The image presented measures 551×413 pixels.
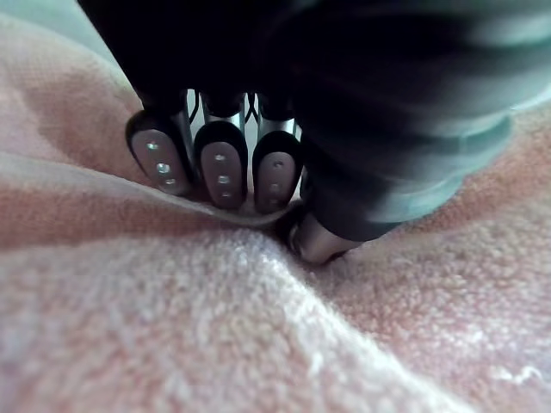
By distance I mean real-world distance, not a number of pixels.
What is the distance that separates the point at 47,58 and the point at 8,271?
0.442 ft

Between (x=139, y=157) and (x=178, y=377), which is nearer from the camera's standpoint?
(x=178, y=377)

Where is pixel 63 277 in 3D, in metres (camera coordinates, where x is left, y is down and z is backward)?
(0.065, 0.019, -0.077)

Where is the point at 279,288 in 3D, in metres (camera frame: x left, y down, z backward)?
(0.001, 0.025, -0.088)

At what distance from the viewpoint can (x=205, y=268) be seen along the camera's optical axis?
0.292 ft

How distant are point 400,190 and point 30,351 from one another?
0.103 metres

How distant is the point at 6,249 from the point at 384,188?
11.7 cm

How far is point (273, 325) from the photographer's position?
0.258ft

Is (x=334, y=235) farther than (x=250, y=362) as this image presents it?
Yes

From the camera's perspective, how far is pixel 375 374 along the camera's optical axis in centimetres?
7.5

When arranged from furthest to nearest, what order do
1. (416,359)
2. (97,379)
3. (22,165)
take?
1. (22,165)
2. (416,359)
3. (97,379)

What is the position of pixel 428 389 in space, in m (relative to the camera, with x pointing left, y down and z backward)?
(-0.043, 0.052, -0.076)

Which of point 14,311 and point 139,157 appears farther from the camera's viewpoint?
point 139,157

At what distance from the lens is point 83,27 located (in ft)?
0.498

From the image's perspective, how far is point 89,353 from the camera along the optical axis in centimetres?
6.4

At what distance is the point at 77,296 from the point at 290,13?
0.294 ft

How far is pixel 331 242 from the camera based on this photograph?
9.2cm

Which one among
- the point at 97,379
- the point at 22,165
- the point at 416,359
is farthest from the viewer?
the point at 22,165

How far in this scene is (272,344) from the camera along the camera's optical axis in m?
0.075

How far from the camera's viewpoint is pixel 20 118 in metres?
0.129

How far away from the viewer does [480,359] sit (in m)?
0.089

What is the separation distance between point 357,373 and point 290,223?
0.187 ft

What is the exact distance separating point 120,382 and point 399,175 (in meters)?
0.086
